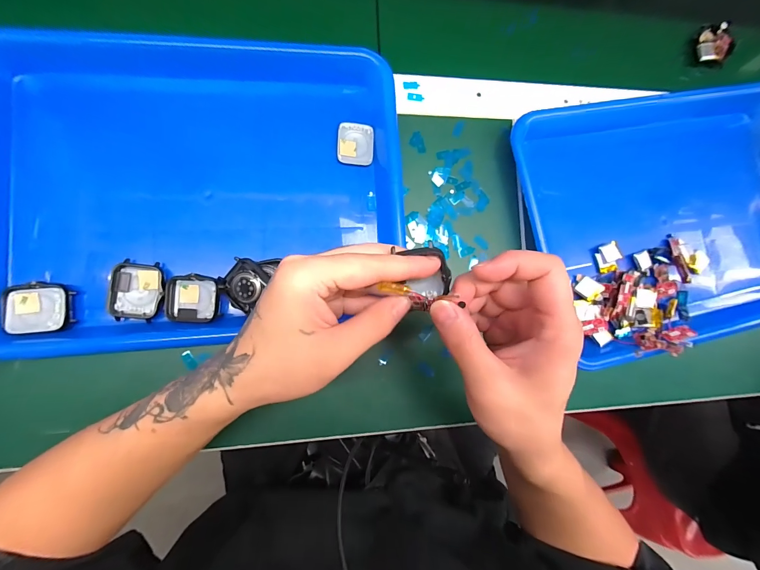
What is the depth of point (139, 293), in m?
0.260
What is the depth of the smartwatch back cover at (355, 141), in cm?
30.4
